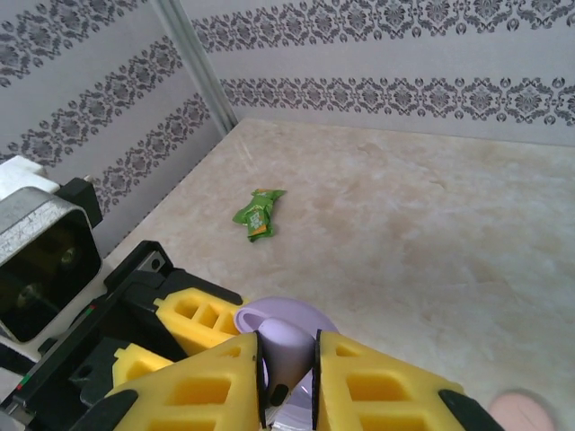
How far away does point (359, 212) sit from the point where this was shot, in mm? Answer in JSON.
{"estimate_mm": 544}
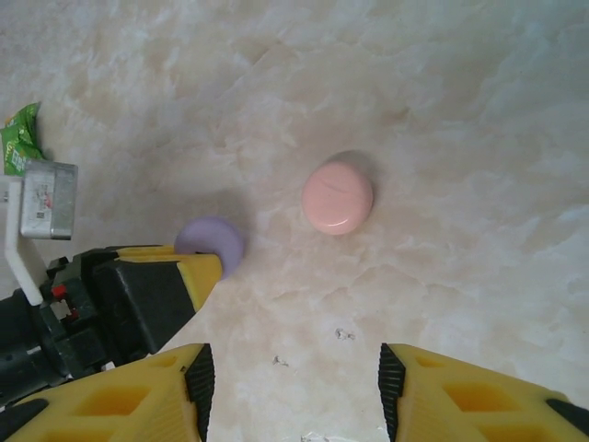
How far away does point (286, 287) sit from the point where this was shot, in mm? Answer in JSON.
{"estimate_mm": 268}
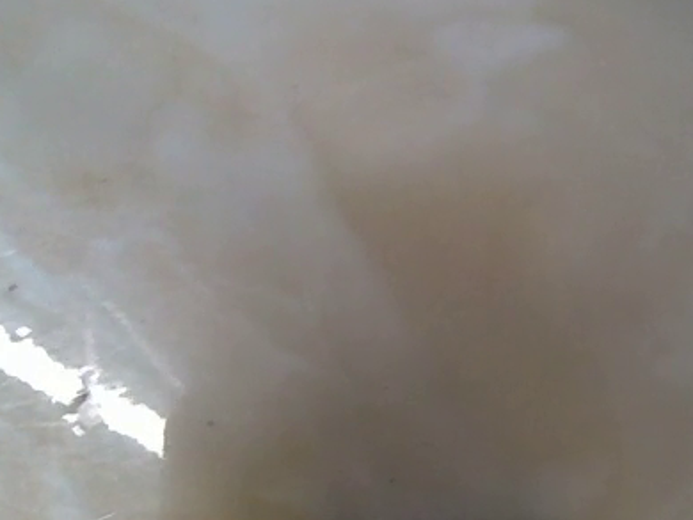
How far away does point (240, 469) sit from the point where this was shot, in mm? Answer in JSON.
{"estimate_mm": 91}
